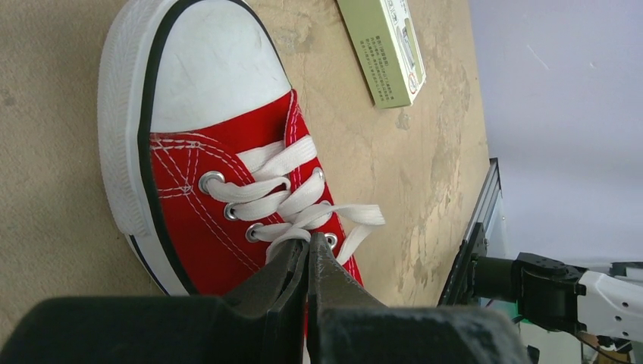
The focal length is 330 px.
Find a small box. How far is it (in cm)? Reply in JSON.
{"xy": [378, 20], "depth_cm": 23.6}
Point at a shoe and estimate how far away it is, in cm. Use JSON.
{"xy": [217, 189], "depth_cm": 11.9}
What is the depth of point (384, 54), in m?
0.25
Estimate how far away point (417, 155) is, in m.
0.37
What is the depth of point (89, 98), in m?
0.12
